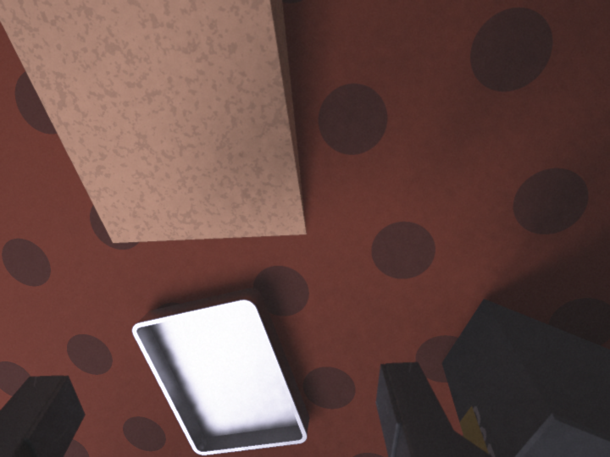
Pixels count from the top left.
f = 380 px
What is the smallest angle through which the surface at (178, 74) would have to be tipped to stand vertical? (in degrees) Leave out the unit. 75
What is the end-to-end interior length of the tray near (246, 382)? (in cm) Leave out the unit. 6.7
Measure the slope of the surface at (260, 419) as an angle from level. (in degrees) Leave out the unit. 0
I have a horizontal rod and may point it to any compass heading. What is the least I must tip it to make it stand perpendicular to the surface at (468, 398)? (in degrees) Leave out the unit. 0
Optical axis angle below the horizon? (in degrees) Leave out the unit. 69
